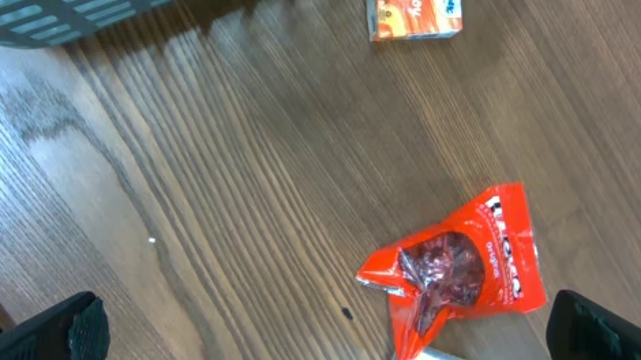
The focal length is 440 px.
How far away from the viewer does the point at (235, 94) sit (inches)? 13.6
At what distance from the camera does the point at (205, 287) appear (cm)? 35.0
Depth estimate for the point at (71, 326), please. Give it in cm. 8.6
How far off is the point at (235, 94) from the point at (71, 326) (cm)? 27.8
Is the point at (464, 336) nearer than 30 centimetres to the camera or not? No
